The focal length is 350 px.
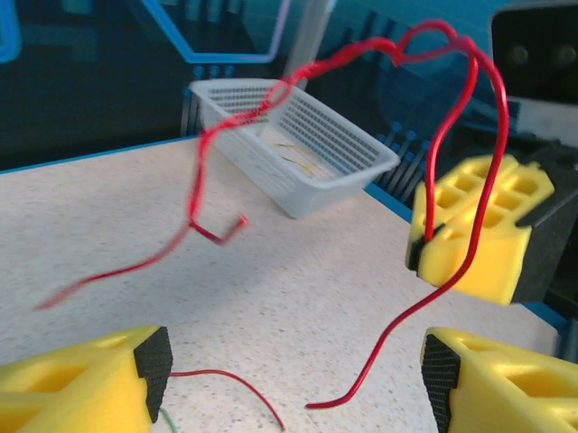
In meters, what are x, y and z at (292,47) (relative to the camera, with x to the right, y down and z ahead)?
(0.007, -0.378, 0.785)

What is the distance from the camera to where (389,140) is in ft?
2.432

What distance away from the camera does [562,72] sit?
0.140 metres

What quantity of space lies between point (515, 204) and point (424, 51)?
24.47 inches

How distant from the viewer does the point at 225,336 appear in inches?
15.52

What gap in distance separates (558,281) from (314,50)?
29.05 inches

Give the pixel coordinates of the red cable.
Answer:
(439, 141)

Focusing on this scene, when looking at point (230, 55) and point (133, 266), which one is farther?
point (230, 55)

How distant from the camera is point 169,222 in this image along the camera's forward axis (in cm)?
50.5

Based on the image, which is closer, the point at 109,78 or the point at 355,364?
the point at 355,364

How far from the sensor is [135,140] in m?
0.639

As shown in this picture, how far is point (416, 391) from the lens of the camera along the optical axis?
40.9 centimetres

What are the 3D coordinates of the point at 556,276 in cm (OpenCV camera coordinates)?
(12.6, 2.8, 16.4)

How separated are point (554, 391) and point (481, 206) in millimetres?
68

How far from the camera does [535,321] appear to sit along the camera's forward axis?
0.572m

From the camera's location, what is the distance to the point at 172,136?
2.291 ft

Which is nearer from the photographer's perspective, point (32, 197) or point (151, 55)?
point (32, 197)

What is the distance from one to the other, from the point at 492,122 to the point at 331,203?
0.311 metres
